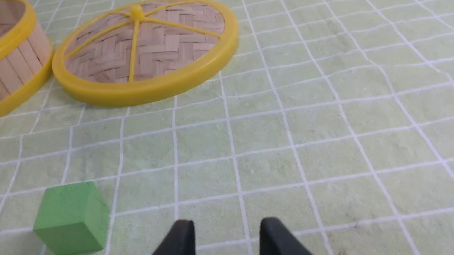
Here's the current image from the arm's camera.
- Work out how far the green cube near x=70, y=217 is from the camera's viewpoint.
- 0.219 m
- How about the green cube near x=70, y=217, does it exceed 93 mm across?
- no
